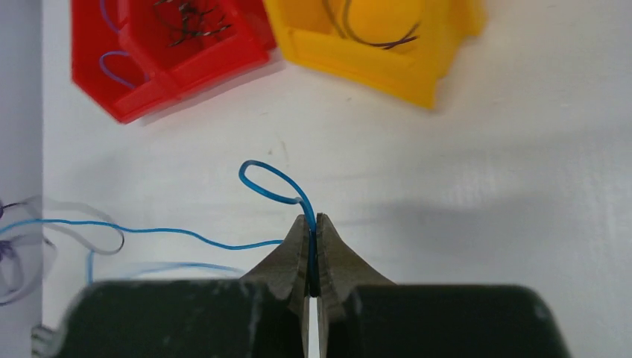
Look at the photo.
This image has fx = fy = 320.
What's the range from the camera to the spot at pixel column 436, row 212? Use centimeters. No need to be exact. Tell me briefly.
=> About 20 cm from the camera.
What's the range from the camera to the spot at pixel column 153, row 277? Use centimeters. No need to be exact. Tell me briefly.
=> About 38 cm from the camera.
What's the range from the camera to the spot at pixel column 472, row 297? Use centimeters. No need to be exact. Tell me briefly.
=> About 3 cm from the camera.
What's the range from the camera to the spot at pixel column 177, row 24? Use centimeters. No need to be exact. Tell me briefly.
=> About 32 cm from the camera.
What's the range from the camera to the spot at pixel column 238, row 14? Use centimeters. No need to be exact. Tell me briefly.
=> About 23 cm from the camera.
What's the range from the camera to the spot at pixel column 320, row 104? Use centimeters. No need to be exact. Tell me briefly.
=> About 26 cm from the camera.
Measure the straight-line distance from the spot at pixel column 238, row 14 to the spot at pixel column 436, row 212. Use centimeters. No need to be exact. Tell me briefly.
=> Best guess: 20 cm.
